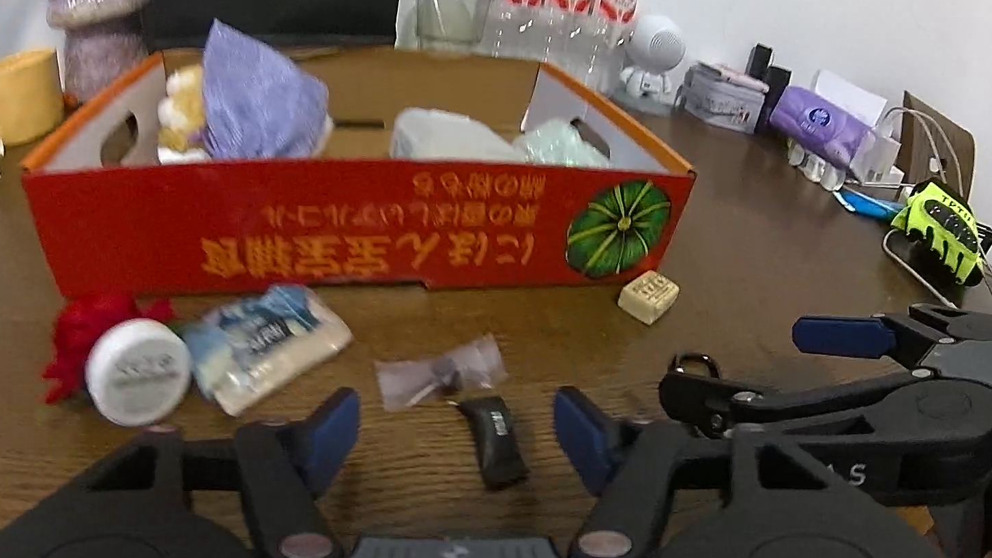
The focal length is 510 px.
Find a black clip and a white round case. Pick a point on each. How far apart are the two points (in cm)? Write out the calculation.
Black clip: at (494, 440), depth ≈ 17.4 cm
White round case: at (135, 372), depth ≈ 14.7 cm
Gap across the image ≈ 12.6 cm
Depth gap = 17.4 - 14.7 = 2.7 cm
Distance = sqrt(gap across the image^2 + depth gap^2) = sqrt(12.6^2 + 2.7^2) = 12.9 cm
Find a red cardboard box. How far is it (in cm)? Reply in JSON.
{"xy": [349, 230], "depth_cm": 21.6}
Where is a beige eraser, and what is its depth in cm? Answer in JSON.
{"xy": [647, 296], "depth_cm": 25.2}
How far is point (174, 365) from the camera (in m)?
0.160
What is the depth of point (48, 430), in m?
0.145
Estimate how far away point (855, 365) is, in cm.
24.4
